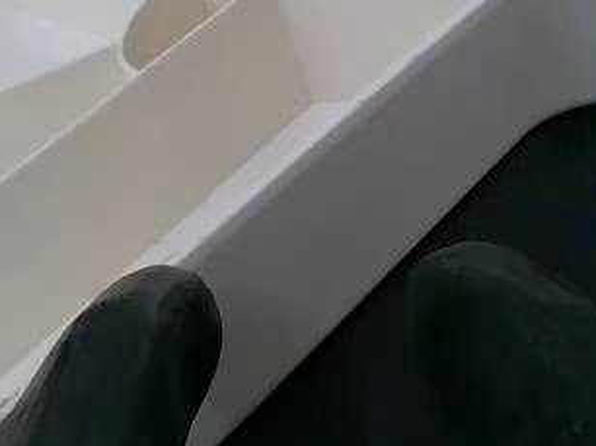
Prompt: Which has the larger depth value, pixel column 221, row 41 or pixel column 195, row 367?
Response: pixel column 221, row 41

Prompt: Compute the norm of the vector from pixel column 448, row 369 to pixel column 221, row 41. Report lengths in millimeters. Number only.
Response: 97

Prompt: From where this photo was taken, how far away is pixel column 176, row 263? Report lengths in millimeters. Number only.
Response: 107

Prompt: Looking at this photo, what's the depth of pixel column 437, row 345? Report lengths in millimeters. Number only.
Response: 91

